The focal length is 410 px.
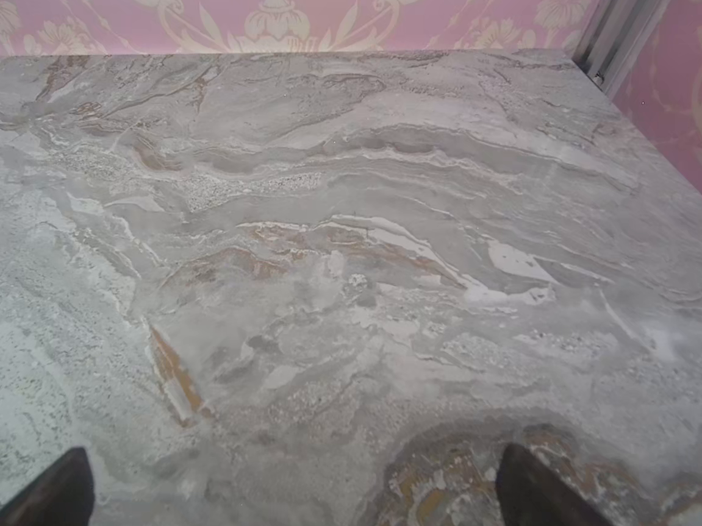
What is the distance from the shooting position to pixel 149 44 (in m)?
0.380

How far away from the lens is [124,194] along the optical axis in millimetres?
244

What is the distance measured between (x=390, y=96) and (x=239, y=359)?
0.244 metres

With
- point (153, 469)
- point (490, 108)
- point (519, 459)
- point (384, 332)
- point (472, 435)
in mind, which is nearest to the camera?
point (519, 459)

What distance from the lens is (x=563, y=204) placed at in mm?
279

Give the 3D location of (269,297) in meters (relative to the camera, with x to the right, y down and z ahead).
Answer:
(-0.043, 0.016, 0.211)

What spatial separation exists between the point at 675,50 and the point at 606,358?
12.48 inches

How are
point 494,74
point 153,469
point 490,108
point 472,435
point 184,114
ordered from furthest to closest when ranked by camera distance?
point 494,74
point 490,108
point 184,114
point 472,435
point 153,469

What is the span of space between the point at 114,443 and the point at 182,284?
0.076 metres

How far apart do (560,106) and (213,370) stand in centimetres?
32.7

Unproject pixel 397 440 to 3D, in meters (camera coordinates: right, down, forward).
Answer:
(0.017, 0.067, 0.178)

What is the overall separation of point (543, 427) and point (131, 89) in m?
0.356

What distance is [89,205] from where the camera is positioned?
0.772 ft

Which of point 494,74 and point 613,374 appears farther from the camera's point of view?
point 494,74

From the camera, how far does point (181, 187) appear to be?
0.832 ft

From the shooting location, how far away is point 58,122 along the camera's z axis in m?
0.283

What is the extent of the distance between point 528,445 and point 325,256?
0.399 feet

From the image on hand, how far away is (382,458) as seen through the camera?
0.173 m

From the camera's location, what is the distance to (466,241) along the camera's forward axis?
25.1cm

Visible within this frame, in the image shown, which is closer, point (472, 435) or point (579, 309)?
point (472, 435)

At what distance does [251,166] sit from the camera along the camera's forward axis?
0.273 meters

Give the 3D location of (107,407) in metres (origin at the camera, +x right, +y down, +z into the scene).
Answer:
(-0.106, 0.059, 0.168)

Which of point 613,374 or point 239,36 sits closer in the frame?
point 613,374
